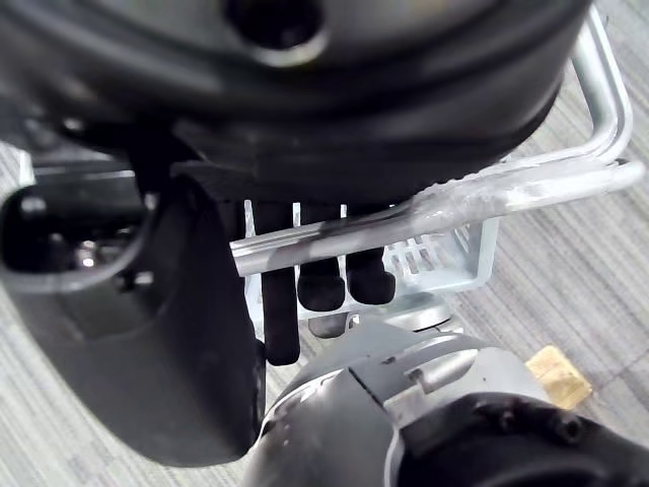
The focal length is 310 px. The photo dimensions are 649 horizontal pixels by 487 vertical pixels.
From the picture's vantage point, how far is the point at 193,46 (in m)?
0.040

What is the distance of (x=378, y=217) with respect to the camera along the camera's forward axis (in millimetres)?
101

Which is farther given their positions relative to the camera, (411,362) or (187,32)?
(411,362)

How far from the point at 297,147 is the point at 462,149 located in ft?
0.104

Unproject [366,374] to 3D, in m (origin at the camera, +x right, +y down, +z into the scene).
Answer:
(0.013, 0.047, 0.113)

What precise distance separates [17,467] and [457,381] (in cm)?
123.3

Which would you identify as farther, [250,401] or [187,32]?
[250,401]

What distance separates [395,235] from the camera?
0.102m

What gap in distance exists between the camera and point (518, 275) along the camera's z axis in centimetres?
62.4

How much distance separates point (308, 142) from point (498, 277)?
0.681 metres

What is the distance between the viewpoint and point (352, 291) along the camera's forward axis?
133 mm

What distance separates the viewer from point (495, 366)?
10.7cm

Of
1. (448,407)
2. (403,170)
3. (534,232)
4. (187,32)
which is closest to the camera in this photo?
(187,32)

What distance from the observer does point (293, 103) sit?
46 mm

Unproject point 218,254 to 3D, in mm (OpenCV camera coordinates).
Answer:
(-22, 1, 60)

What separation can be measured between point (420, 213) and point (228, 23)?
77mm

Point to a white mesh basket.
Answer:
(446, 260)

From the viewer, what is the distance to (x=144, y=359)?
4.9cm
